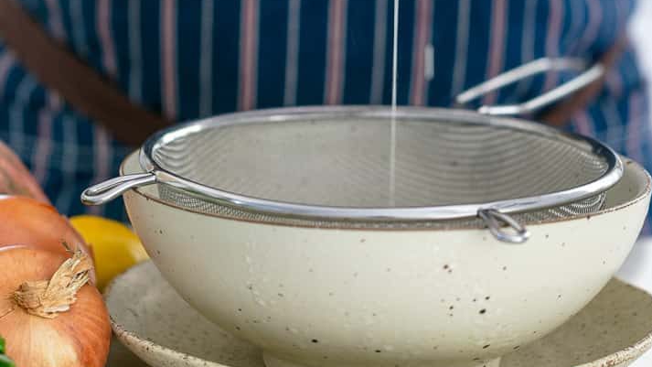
What is the true 3D distance from the lemon seen at (110, 246) to the speckled bowl seen at (385, 282)? Answer in millimetres. Return JSON. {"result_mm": 252}
Of the two, the metal sieve and the bowl rim seen at (397, 226), which is closest to the camera? Return JSON. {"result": "bowl rim"}
Along its longest axis, how long is the bowl rim seen at (397, 226)? Answer in millimetres. Return JSON. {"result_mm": 219}
